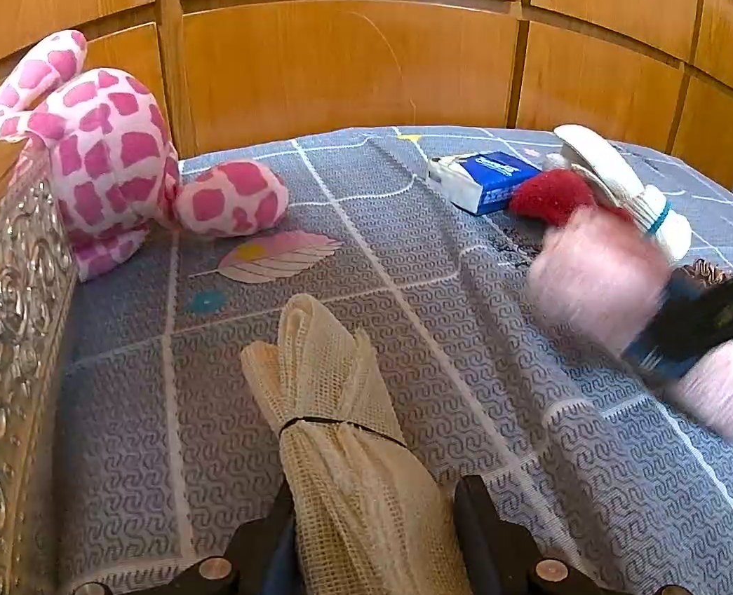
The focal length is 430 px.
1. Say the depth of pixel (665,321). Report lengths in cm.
Approx. 12.7 centimetres.
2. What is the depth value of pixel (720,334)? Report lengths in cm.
Approx. 11.2 centimetres.
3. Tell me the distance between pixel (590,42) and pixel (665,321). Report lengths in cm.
Approx. 53.6 centimetres.
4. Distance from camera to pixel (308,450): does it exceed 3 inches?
Yes.
